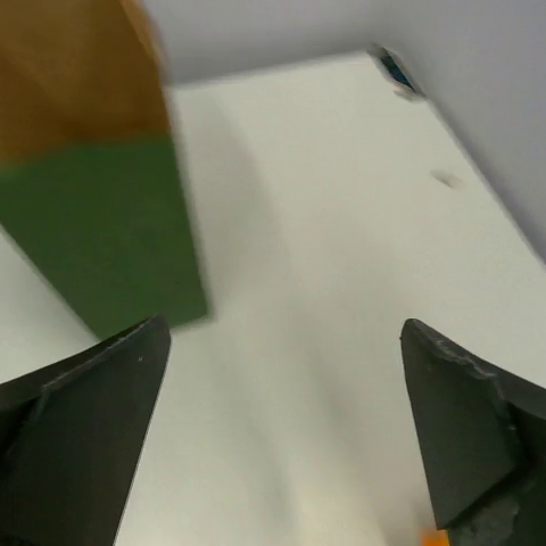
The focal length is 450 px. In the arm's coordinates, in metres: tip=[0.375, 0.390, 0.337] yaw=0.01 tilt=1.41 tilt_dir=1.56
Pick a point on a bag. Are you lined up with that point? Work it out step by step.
Bag: at (87, 193)
Going straight down, the gripper lands at: (255, 461)
Error right in the image ≈ -0.116 m
Error up in the image ≈ 0.119 m
Image right, in the arm's axes = (cos(yaw), sin(yaw)) = (cos(0.01), sin(0.01)) = (1.000, 0.010)
Image up, in the arm's axes = (-sin(yaw), cos(yaw)) = (-0.010, 1.000)
Move = error right × image right + error up × image up = -0.116 × (1.000, 0.010) + 0.119 × (-0.010, 1.000) = (-0.117, 0.118) m
New position = tip + move = (0.375, 0.390) + (-0.117, 0.118) = (0.258, 0.508) m
Distance to move = √((-0.117)² + 0.118²) = 0.166 m
Lined up (within 0.02 m)? 0.166 ≥ 0.02, so no
